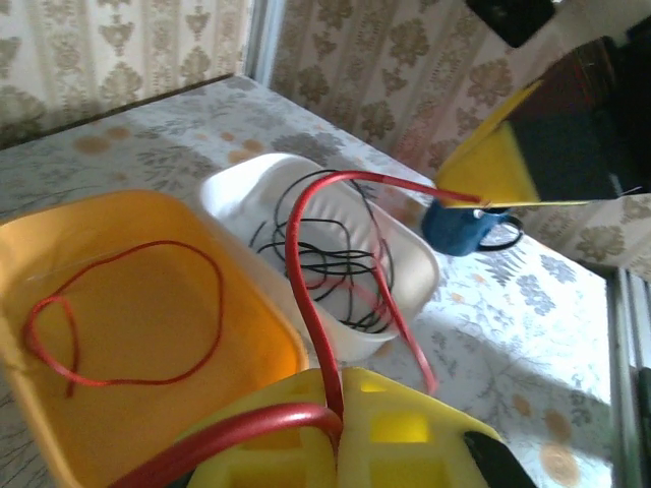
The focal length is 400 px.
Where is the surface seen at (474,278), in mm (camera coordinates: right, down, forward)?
(188, 43, 510)

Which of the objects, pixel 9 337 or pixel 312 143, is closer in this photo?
pixel 9 337

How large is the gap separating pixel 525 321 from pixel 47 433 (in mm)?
475

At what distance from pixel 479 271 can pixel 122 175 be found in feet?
1.502

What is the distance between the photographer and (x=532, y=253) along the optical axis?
58.9 centimetres

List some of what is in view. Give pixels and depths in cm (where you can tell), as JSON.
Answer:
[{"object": "red cable", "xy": [302, 295]}, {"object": "white tub", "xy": [255, 168], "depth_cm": 44.9}, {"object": "blue mug", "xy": [458, 229], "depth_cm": 49.4}]

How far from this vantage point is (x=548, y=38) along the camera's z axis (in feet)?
1.729

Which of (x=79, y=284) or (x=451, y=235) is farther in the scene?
(x=451, y=235)

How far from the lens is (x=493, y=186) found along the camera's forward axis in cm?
16.2

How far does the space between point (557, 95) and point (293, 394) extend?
14.8cm

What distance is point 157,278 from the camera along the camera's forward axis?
368mm

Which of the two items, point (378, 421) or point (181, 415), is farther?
point (181, 415)

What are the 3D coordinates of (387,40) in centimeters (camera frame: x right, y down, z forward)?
(9.3, -32.7, 63.0)

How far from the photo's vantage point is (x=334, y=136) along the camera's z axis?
66.1 centimetres

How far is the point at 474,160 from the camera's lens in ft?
0.536

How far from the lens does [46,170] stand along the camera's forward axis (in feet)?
1.405

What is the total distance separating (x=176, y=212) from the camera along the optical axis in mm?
359

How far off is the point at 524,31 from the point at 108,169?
17.41 inches
